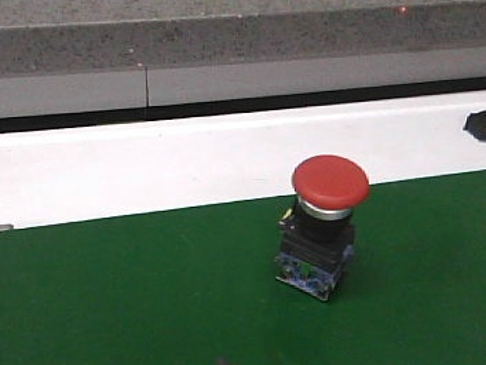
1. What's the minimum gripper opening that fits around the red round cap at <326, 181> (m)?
0.036 metres
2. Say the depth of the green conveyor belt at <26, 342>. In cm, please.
35.5 centimetres
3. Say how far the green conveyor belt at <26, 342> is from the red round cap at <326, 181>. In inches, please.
6.9 inches
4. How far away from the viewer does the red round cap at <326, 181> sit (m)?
0.328 metres
